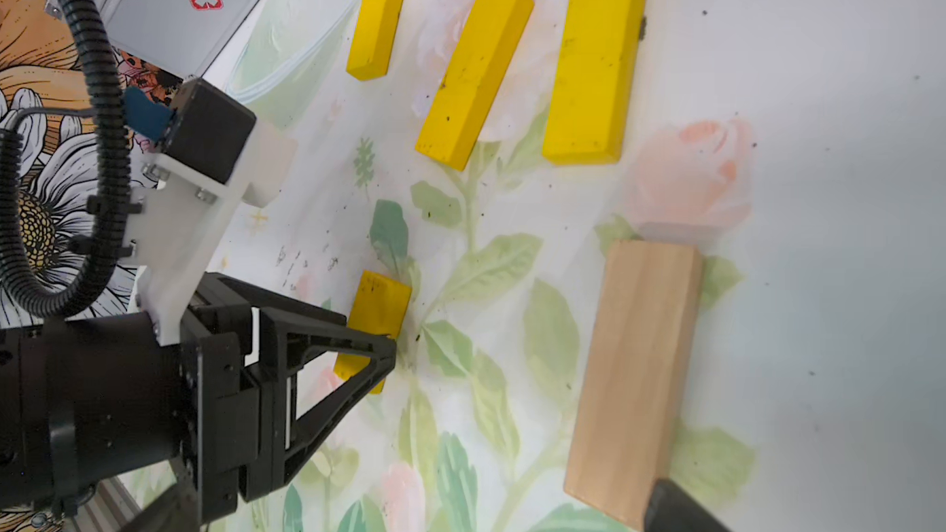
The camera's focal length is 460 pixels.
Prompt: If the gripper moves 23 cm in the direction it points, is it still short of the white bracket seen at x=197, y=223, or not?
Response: No.

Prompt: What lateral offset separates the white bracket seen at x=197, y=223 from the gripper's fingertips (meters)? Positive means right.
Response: -0.092

